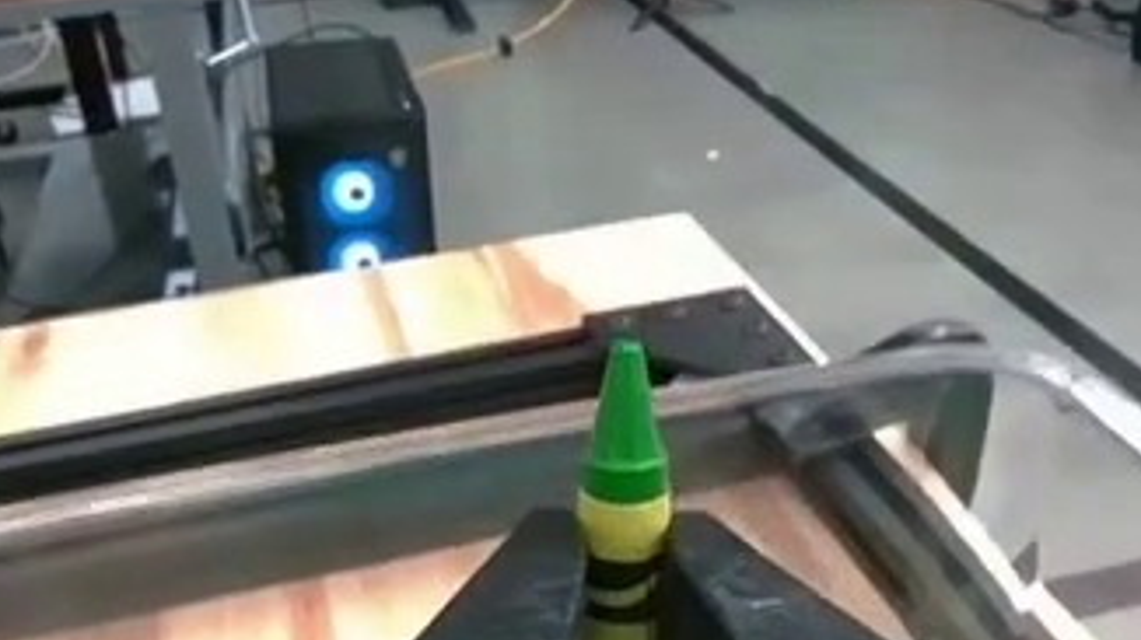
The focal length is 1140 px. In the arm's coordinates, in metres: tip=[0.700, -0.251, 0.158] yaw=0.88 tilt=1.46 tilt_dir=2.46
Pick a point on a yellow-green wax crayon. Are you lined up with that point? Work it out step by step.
Yellow-green wax crayon: pixel (614, 547)
Where the gripper would land if lowered straight down: (642, 572)
Error right in the picture: about -0.003 m
Error up in the picture: about -0.005 m (as if seen from straight overhead; perspective puts the point's pixel above the landing spot)
Picture right, in the arm's axes = (cos(yaw), sin(yaw)) = (cos(0.88), sin(0.88)) = (0.637, 0.771)
Picture up, in the arm's axes = (-sin(yaw), cos(yaw)) = (-0.771, 0.637)
Move = error right * picture right + error up * picture up = -0.003 * (0.637, 0.771) + (-0.005) * (-0.771, 0.637) = (0.002, -0.005) m
Goal = tip + move = (0.700, -0.251) + (0.002, -0.005) = (0.702, -0.256) m
Length of the move = sqrt(0.002^2 + (-0.005)^2) = 0.005 m
Lined up (within 0.02 m)? 0.005 < 0.02, so yes
